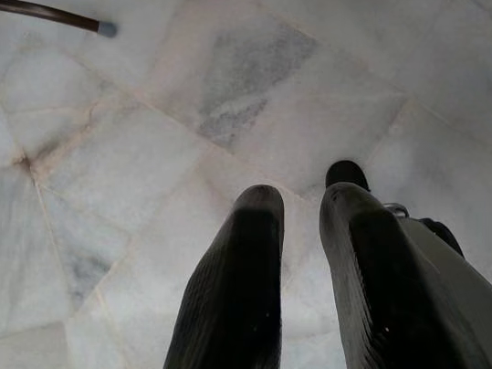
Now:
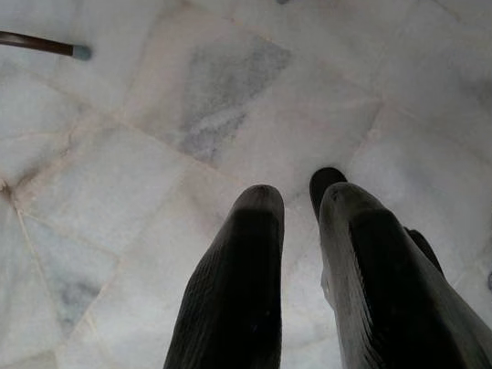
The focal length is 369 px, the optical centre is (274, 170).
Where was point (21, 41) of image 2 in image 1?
[48, 14]
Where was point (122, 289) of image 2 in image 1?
[133, 267]
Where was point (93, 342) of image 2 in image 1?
[101, 317]
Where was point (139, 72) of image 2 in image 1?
[162, 52]
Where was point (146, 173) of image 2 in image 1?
[163, 153]
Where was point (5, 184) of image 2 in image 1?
[25, 156]
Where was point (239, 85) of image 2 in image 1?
[262, 71]
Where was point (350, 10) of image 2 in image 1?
[380, 1]
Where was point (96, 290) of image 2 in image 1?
[107, 266]
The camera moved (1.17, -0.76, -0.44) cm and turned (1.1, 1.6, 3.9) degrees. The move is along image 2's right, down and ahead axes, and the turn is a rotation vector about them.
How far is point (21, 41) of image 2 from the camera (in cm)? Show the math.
In image 1: (48, 14)
Lens distortion: small
Without the rotation = (48, 14) rotated by (-1.1, -1.6, -3.9) degrees = (25, 36)
Shift in y = 36 - 41 = -5 px, too small to triangulate
Depth by eye ~ 64.3 cm
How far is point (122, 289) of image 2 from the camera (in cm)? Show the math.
In image 1: (133, 267)
Lens distortion: small
Without the rotation = (133, 267) rotated by (-1.1, -1.6, -3.9) degrees = (128, 286)
Shift in x = 128 - 122 = 6 px, too small to triangulate
Depth by eye ~ 70.5 cm
